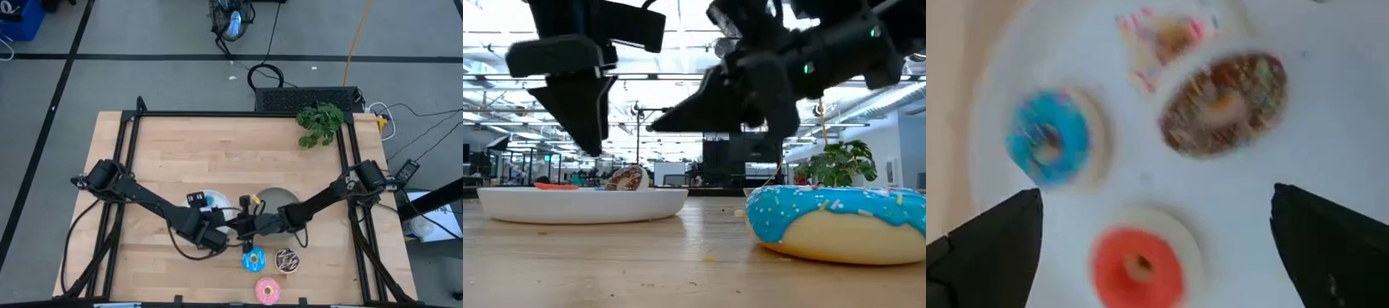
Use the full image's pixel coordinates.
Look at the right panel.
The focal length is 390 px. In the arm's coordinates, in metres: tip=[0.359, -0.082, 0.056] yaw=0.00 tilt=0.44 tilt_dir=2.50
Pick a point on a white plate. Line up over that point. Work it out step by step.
White plate: at (1356, 136)
Spot straight below the gripper: (1191, 160)
Error right in the image ≈ 0.059 m
Error up in the image ≈ 0.013 m
Image right, in the arm's axes = (cos(yaw), sin(yaw)) = (cos(0.00), sin(0.00)) = (1.000, 0.000)
Image up, in the arm's axes = (-sin(yaw), cos(yaw)) = (0.000, 1.000)
Move = error right × image right + error up × image up = 0.059 × (1.000, 0.000) + 0.013 × (0.000, 1.000) = (0.059, 0.013) m
New position = tip + move = (0.359, -0.082) + (0.059, 0.013) = (0.418, -0.069) m
Distance to move = √(0.059² + 0.013²) = 0.060 m
Lined up before moving (within 0.02 m)? 0.060 ≥ 0.02, so no
